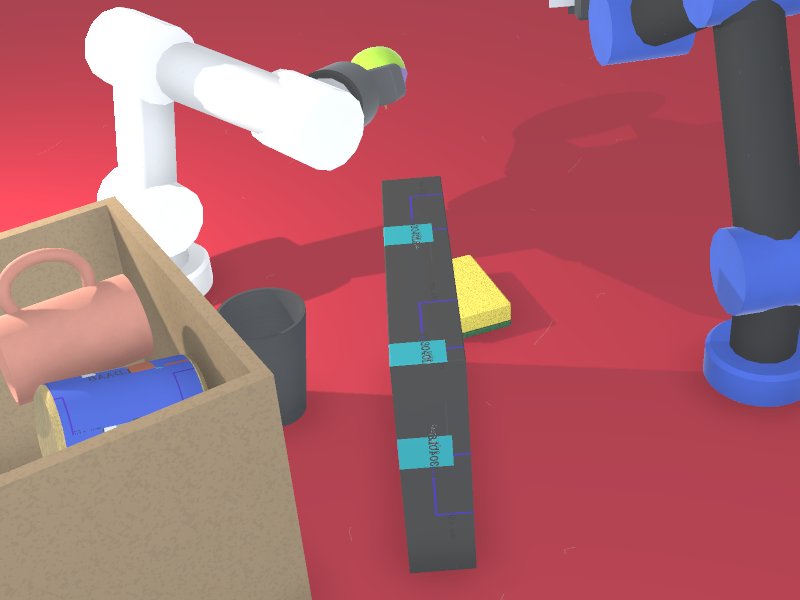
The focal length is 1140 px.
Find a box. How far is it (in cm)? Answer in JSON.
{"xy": [428, 377], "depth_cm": 76.3}
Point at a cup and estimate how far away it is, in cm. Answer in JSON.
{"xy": [277, 348], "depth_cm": 96.5}
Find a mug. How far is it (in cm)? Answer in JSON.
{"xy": [69, 327], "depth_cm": 80.5}
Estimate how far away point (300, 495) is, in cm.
94.8
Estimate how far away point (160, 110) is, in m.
1.105
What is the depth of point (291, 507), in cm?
78.7
